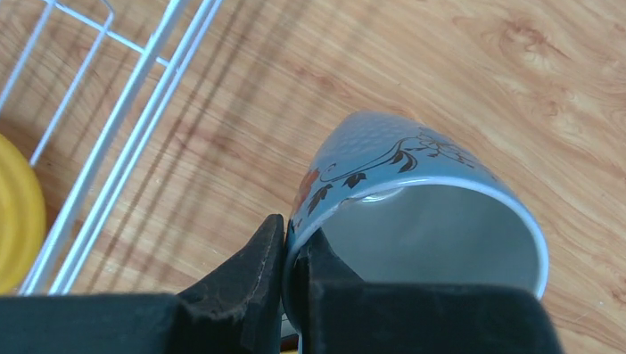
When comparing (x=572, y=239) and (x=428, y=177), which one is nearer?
(x=428, y=177)

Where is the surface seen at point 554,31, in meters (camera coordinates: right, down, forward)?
(0.186, -0.112, 0.296)

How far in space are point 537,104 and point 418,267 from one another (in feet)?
0.693

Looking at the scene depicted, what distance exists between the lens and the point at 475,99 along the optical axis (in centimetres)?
29.1

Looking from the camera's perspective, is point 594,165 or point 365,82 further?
point 594,165

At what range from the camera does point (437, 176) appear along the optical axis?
10.7 centimetres

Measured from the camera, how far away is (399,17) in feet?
0.920

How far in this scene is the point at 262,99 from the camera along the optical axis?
27.1 centimetres

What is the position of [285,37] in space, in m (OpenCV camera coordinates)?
(-0.019, -0.098, 0.271)

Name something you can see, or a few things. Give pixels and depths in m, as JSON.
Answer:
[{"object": "blue-grey mug", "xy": [416, 209], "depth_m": 0.166}]

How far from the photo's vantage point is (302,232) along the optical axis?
10.9cm

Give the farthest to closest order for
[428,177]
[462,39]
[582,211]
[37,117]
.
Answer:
1. [582,211]
2. [462,39]
3. [37,117]
4. [428,177]

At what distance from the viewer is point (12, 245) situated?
0.707 ft

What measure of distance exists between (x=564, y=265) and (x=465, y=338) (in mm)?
342

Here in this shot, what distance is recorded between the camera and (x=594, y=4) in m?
0.299

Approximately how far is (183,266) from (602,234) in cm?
33.2

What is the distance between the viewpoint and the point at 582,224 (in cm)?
30.9

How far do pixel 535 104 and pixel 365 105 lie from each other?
0.136 meters
